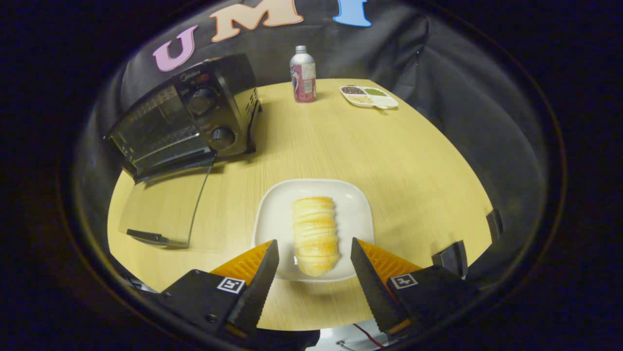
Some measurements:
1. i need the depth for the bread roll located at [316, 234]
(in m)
0.164 m
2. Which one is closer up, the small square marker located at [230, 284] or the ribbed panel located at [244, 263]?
the small square marker
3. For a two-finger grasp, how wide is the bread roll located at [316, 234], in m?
0.049 m
